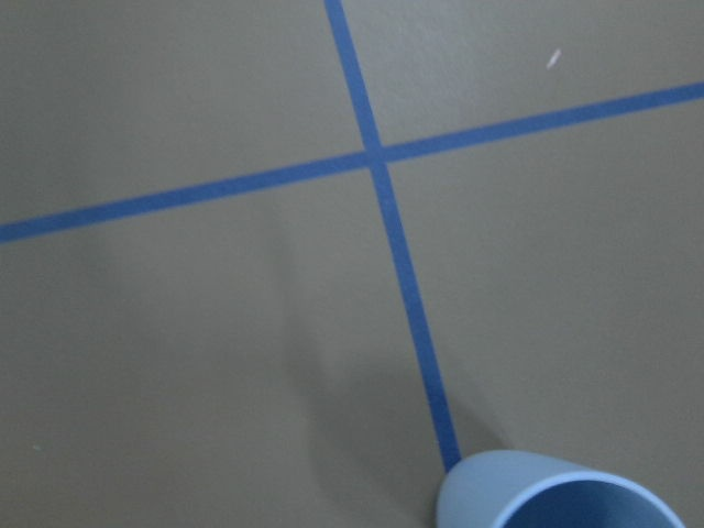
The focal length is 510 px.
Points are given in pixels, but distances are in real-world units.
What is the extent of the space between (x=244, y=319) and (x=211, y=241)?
4.4cm

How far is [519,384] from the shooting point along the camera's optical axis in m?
0.26

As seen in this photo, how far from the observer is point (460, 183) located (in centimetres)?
27.0

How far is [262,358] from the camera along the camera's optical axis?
0.837 ft

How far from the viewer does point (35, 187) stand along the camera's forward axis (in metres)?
0.26

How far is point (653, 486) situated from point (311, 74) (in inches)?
10.95

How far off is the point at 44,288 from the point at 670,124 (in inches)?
13.40

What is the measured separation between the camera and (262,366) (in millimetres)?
255

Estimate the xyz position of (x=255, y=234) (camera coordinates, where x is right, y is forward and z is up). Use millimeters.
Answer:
(-50, 264, 17)

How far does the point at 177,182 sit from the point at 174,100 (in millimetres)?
44

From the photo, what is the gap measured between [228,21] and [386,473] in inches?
9.88

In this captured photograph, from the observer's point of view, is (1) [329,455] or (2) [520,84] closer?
(1) [329,455]

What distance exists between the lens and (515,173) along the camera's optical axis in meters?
0.27

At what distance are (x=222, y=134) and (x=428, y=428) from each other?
18.5cm

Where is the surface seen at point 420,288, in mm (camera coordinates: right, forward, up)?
(35, 264, -11)

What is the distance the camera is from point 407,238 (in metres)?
0.27

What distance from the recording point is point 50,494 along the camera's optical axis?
0.804ft

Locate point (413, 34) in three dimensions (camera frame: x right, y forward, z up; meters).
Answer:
(0.033, 0.280, 0.127)

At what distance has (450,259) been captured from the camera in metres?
0.27

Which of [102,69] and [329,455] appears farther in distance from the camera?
[102,69]
